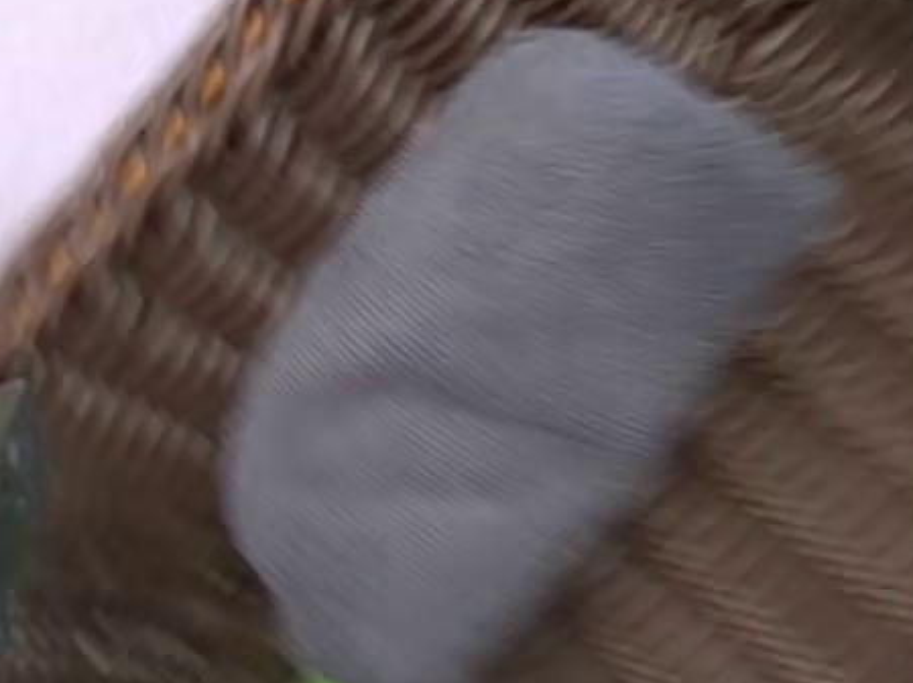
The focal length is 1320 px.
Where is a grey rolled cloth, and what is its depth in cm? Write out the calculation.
Position in the image: (513, 354)
Endpoints: (329, 246), (658, 485)
Apparent span = √((658 - 329)² + (485 - 246)²) = 407 px
True span ≈ 8.4 cm
Distance = focal length × true span / apparent span = 1320 × 8.4 / 407 = 27.2 cm
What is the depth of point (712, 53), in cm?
27.6
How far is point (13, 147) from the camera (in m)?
0.351
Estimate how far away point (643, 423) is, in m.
0.271
